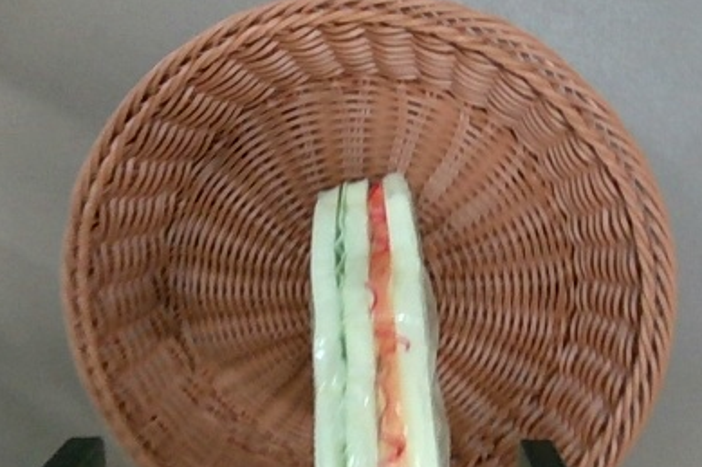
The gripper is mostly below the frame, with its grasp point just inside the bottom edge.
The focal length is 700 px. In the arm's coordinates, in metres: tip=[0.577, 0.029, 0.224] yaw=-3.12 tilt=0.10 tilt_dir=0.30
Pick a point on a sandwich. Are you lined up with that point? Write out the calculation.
Sandwich: pixel (376, 354)
Going straight down, the gripper lands at: (371, 279)
Error right in the picture ≈ 0.003 m
Error up in the picture ≈ -0.027 m
Picture right, in the arm's axes = (cos(yaw), sin(yaw)) = (cos(-3.12), sin(-3.12)) = (-1.000, -0.022)
Picture up, in the arm's axes = (-sin(yaw), cos(yaw)) = (0.022, -1.000)
Move = error right × picture right + error up × picture up = 0.003 × (-1.000, -0.022) + (-0.027) × (0.022, -1.000) = (-0.004, 0.027) m
Goal = tip + move = (0.577, 0.029) + (-0.004, 0.027) = (0.573, 0.056) m
Length of the move = √((-0.004)² + 0.027²) = 0.027 m
Lined up (within 0.02 m)? 0.027 ≥ 0.02, so no
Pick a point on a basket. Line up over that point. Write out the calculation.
Basket: pixel (175, 287)
Going straight down, the gripper lands at: (371, 279)
Error right in the picture ≈ -0.114 m
Error up in the picture ≈ -0.024 m
Picture right, in the arm's axes = (cos(yaw), sin(yaw)) = (cos(-3.12), sin(-3.12)) = (-1.000, -0.022)
Picture up, in the arm's axes = (-sin(yaw), cos(yaw)) = (0.022, -1.000)
Move = error right × picture right + error up × picture up = -0.114 × (-1.000, -0.022) + (-0.024) × (0.022, -1.000) = (0.113, 0.027) m
Goal = tip + move = (0.577, 0.029) + (0.113, 0.027) = (0.690, 0.056) m
Length of the move = √(0.113² + 0.027²) = 0.116 m
Already lined up (within 0.02 m)? 0.116 ≥ 0.02, so no
